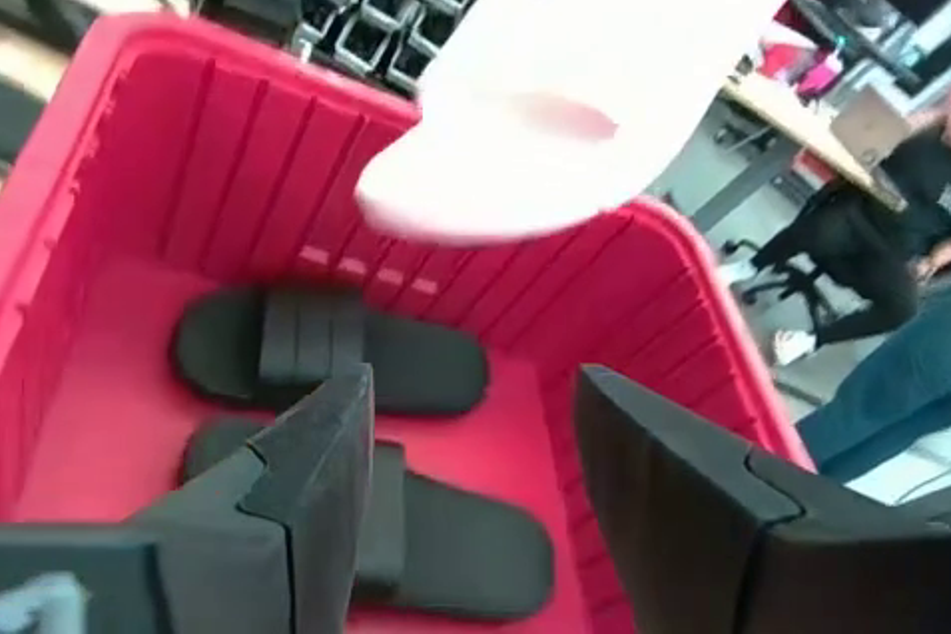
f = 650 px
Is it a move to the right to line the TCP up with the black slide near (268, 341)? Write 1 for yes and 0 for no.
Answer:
0
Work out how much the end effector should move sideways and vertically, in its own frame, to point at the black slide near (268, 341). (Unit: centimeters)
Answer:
11 cm to the left; 15 cm down
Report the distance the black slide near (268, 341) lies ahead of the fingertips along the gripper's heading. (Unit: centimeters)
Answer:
about 32 cm
